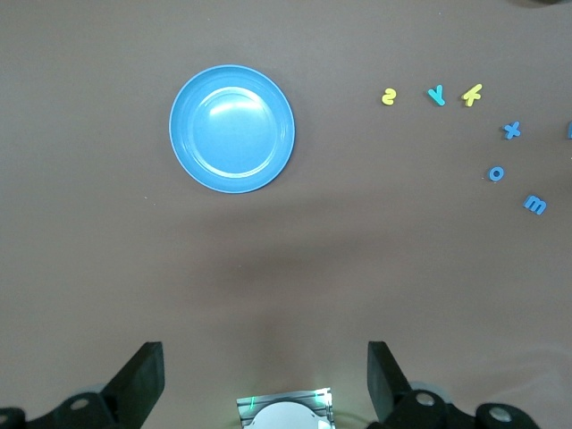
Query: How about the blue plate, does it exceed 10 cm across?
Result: Yes.
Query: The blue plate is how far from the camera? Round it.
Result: Maybe 56 cm.
